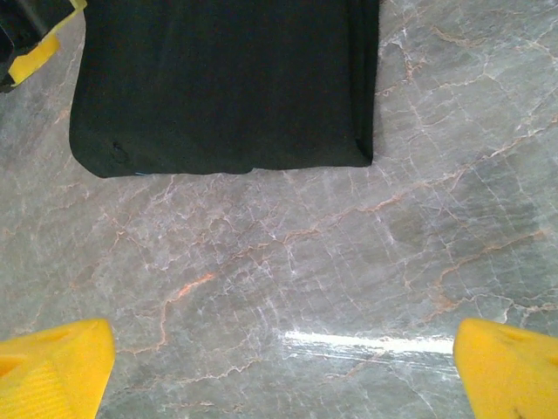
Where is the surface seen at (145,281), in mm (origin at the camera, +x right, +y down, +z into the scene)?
(-142, 77, 350)

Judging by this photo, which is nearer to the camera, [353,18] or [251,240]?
[353,18]

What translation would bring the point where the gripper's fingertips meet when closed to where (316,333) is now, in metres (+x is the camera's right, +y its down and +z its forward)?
(0.025, 0.060, 0.162)

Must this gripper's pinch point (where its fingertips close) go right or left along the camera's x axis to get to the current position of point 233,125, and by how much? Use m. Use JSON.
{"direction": "left", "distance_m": 0.038}

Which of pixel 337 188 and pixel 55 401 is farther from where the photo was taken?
pixel 337 188

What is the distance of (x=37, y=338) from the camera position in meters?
0.08

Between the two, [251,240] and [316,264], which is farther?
[251,240]

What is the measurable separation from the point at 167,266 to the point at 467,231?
0.26 metres

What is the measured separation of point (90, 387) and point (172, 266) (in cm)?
25.0

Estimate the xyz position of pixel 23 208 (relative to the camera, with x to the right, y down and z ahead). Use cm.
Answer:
(-36.0, 0.2, 46.8)

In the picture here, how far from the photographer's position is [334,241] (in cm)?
24.2

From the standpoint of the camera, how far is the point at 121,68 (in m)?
0.31

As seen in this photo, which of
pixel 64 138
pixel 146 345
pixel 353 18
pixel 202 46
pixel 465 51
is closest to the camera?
pixel 465 51

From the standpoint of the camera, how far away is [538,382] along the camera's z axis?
0.212 feet

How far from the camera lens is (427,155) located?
20.6cm

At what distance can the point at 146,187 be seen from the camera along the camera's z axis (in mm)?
335

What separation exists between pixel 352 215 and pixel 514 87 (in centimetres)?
11.6

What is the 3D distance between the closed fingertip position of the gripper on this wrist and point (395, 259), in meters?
0.15

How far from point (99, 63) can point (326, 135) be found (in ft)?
0.80

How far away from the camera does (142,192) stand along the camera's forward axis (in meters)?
0.34

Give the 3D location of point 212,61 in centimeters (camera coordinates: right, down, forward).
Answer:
(-5.6, -11.6, 27.2)

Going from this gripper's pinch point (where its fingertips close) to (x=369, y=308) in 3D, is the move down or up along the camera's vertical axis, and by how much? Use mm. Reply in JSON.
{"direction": "down", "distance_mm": 35}

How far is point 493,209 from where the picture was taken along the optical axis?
0.19 m

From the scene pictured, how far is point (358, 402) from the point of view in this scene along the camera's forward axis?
0.24 meters

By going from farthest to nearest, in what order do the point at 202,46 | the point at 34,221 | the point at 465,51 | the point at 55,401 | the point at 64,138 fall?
1. the point at 34,221
2. the point at 64,138
3. the point at 202,46
4. the point at 465,51
5. the point at 55,401

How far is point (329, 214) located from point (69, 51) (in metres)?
0.35

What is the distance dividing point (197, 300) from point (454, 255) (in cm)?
22.1
